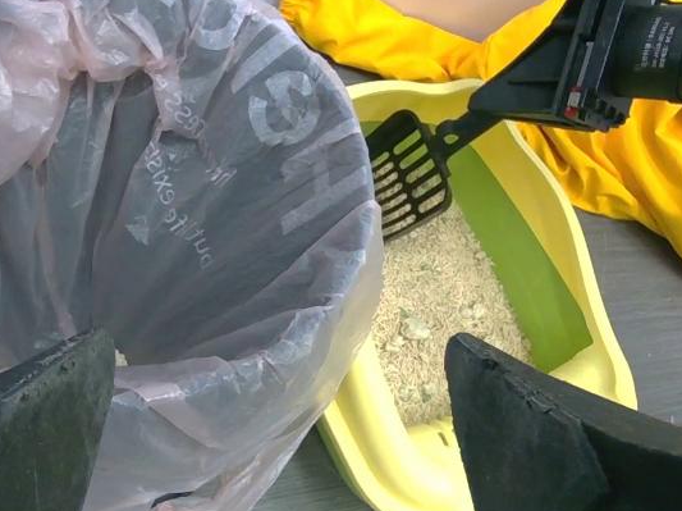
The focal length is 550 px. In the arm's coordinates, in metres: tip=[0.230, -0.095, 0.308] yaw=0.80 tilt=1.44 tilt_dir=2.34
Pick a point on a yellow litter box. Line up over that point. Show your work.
Yellow litter box: at (398, 462)
Where the gripper would land: (247, 388)
Gap right in the image ~ 0.133 m
Gap up in the image ~ 0.022 m, ignoring height (the point only appears below the landing spot because of the viewpoint)
Image right, in the arm's axes = (cos(yaw), sin(yaw)) = (cos(0.80), sin(0.80)) = (0.697, 0.717)
Image up, in the arm's axes = (-sin(yaw), cos(yaw)) = (-0.717, 0.697)
Move = gap right * image right + gap up * image up = 0.133 * (0.697, 0.717) + 0.022 * (-0.717, 0.697) = (0.077, 0.111) m
Target = tip + move = (0.230, -0.095) + (0.077, 0.111) = (0.307, 0.016) m
Length of the move = sqrt(0.077**2 + 0.111**2) = 0.135 m
Already lined up (within 0.02 m)? 0.135 >= 0.02, so no
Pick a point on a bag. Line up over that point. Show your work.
Bag: at (10, 146)
Where the gripper would land: (247, 388)
Gap right in the image ~ -0.106 m
Gap up in the image ~ 0.116 m
Image right, in the arm's axes = (cos(yaw), sin(yaw)) = (cos(0.80), sin(0.80)) = (0.697, 0.717)
Image up, in the arm's axes = (-sin(yaw), cos(yaw)) = (-0.717, 0.697)
Move = gap right * image right + gap up * image up = -0.106 * (0.697, 0.717) + 0.116 * (-0.717, 0.697) = (-0.157, 0.005) m
Target = tip + move = (0.230, -0.095) + (-0.157, 0.005) = (0.073, -0.090) m
Length of the move = sqrt((-0.157)**2 + 0.005**2) = 0.157 m
Already lined up (within 0.02 m)? 0.157 >= 0.02, so no
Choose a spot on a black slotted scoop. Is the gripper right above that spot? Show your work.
Black slotted scoop: at (410, 150)
Where the gripper would land: (247, 388)
Gap right in the image ~ 0.164 m
Gap up in the image ~ 0.286 m
Image right, in the arm's axes = (cos(yaw), sin(yaw)) = (cos(0.80), sin(0.80)) = (0.697, 0.717)
Image up, in the arm's axes = (-sin(yaw), cos(yaw)) = (-0.717, 0.697)
Move = gap right * image right + gap up * image up = 0.164 * (0.697, 0.717) + 0.286 * (-0.717, 0.697) = (-0.091, 0.317) m
Target = tip + move = (0.230, -0.095) + (-0.091, 0.317) = (0.139, 0.222) m
Length of the move = sqrt((-0.091)**2 + 0.317**2) = 0.330 m
Lined up (within 0.02 m)? 0.330 >= 0.02, so no
